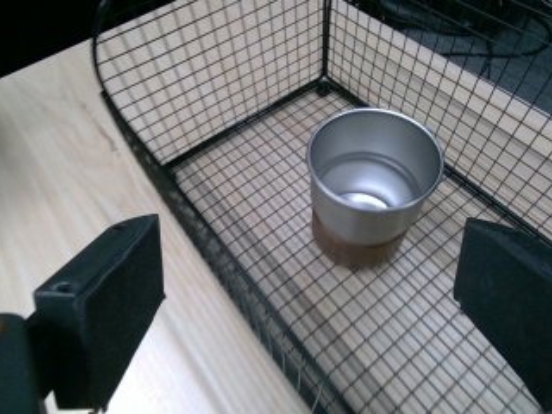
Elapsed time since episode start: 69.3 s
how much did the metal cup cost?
Can't tell the cup's price from a photo.

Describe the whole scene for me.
A silvery metal cup stands upright in a black wire mesh basket. The basket rests on a light wood-grain surface, and the two dark fingers of a gripper show at the left and right edges. The area beyond the surface is dark.

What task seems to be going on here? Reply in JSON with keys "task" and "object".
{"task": "picking up or placing a cup in a wire basket", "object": "metal cup"}

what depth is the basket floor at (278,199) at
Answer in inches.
Approximately 12.5 in.

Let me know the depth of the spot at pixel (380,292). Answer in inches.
Approximately 10.5 in.

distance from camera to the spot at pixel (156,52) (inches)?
Approximately 17.5 in.

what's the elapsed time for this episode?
69.3 s

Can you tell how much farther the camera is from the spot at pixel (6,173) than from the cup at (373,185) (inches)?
Approximately 2.6 in.

